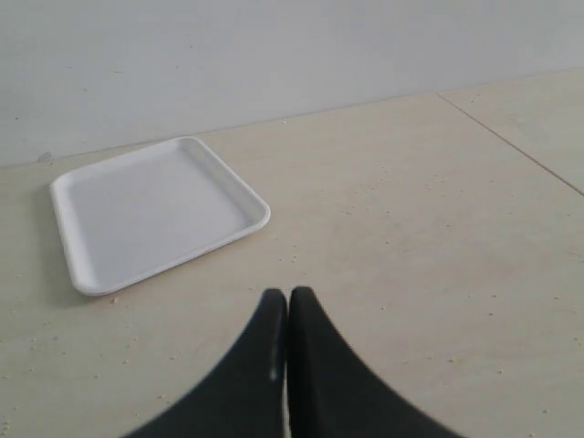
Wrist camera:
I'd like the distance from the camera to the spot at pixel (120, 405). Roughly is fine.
About 31 centimeters from the camera.
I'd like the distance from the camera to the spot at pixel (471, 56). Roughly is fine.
About 70 centimeters from the camera.
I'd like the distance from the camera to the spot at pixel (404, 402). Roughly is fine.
About 7 centimeters from the camera.
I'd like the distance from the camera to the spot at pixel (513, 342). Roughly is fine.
About 32 centimeters from the camera.
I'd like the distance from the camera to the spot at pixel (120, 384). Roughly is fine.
About 32 centimeters from the camera.
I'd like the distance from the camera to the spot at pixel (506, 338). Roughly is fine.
About 32 centimeters from the camera.
